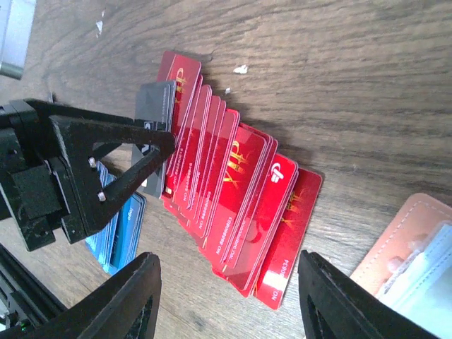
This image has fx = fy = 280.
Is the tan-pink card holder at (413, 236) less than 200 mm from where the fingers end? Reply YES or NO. YES.
